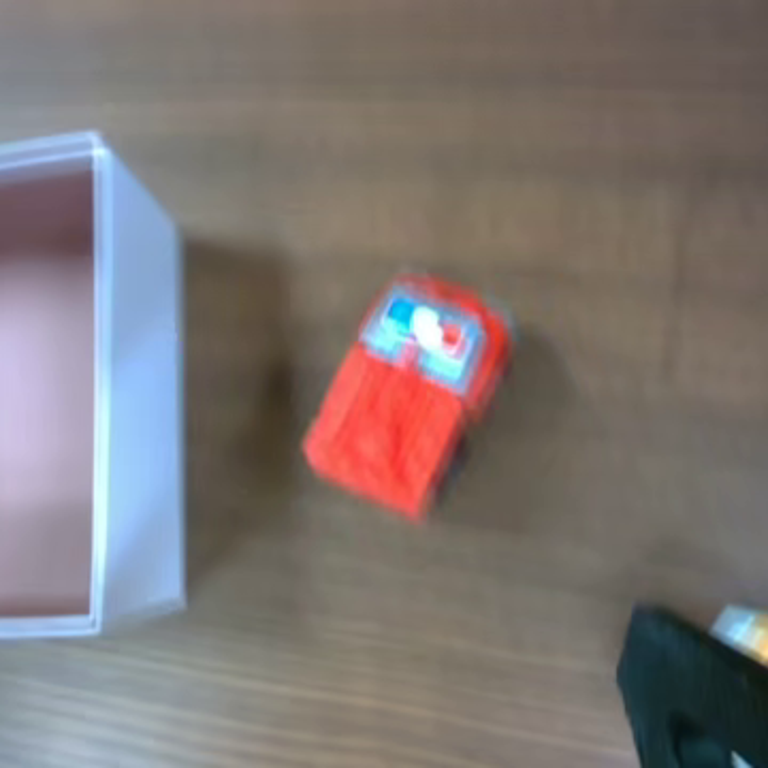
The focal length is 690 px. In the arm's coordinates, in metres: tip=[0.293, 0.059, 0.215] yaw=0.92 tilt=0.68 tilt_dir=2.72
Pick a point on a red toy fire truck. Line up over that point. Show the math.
Red toy fire truck: pixel (425, 363)
Where the gripper would land: (375, 570)
Error right in the picture ≈ 0.024 m
Error up in the picture ≈ 0.077 m
Picture right, in the arm's axes = (cos(yaw), sin(yaw)) = (cos(0.92), sin(0.92)) = (0.606, 0.796)
Picture up, in the arm's axes = (-sin(yaw), cos(yaw)) = (-0.796, 0.606)
Move = error right × picture right + error up × picture up = 0.024 × (0.606, 0.796) + 0.077 × (-0.796, 0.606) = (-0.047, 0.066) m
Target = tip + move = (0.293, 0.059) + (-0.047, 0.066) = (0.246, 0.125) m
Length of the move = √((-0.047)² + 0.066²) = 0.081 m
Lined up to begin with (within 0.02 m)? 0.081 ≥ 0.02, so no
